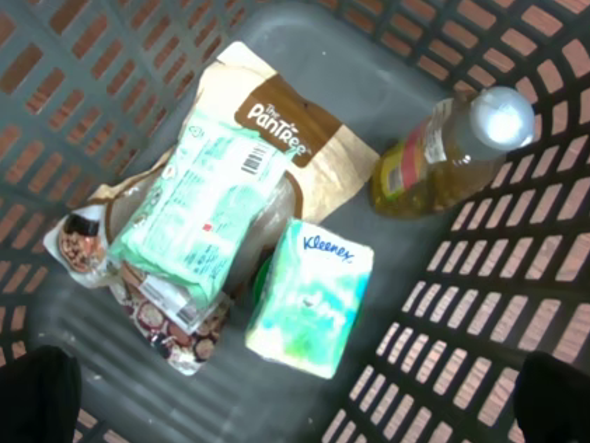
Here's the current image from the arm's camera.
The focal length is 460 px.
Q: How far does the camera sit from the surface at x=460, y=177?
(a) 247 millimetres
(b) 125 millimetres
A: (a) 247 millimetres
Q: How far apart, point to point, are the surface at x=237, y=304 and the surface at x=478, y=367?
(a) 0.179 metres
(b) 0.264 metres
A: (a) 0.179 metres
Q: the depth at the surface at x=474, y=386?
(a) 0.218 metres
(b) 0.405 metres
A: (a) 0.218 metres
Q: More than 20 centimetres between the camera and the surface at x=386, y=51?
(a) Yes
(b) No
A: (a) Yes
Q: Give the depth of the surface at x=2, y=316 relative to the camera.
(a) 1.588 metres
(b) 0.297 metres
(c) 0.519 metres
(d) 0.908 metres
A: (b) 0.297 metres
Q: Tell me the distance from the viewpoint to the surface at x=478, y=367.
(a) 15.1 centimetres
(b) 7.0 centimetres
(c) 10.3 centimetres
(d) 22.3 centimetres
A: (d) 22.3 centimetres
